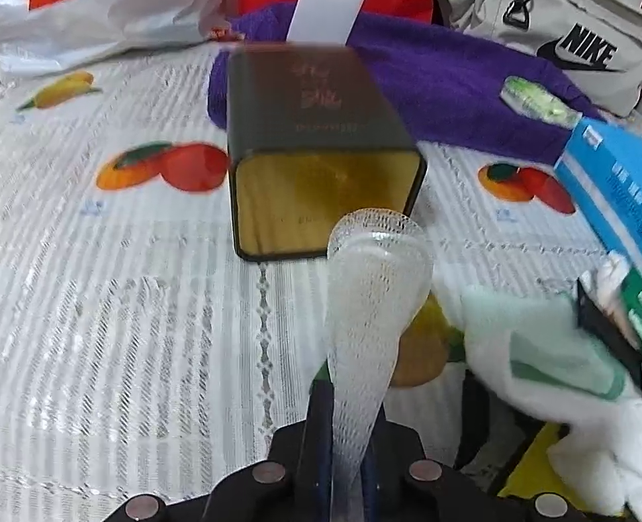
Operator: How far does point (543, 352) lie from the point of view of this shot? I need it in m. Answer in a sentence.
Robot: Point (543, 352) sits 0.12m from the camera.
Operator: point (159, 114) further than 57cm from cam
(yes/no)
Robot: no
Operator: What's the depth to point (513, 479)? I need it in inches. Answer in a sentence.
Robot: Along the camera's viewing axis, point (513, 479) is 5in out.
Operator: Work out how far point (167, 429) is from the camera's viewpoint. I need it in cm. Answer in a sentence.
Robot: The z-distance from the camera to point (167, 429) is 13cm.
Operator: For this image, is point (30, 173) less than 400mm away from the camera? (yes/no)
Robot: yes
